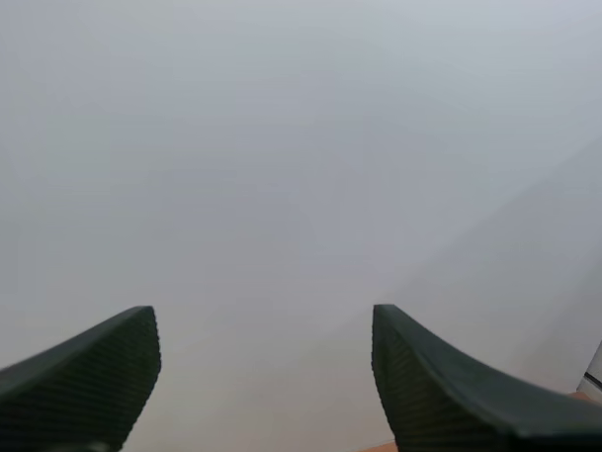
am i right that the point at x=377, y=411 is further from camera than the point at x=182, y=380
Yes

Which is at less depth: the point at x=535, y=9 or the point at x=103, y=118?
The point at x=103, y=118

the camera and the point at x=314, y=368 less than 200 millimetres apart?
No

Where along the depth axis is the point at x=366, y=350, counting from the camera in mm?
About 467 millimetres

